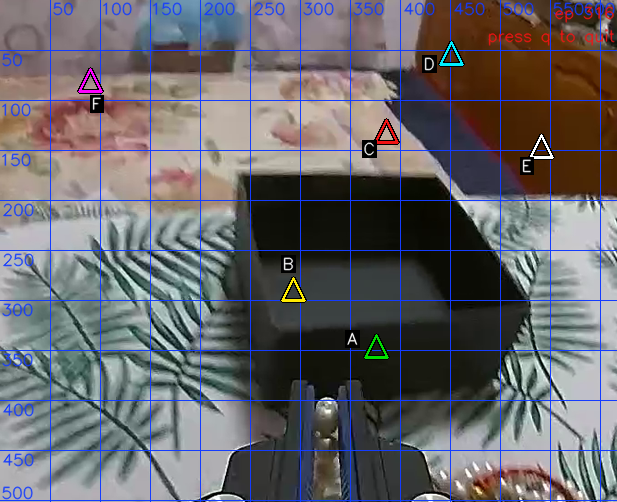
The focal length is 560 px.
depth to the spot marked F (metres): 1.28
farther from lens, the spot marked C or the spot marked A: spot marked C
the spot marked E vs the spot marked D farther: spot marked D
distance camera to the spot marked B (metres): 0.33
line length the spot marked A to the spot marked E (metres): 1.66
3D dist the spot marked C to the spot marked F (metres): 0.74
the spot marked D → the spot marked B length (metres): 2.02
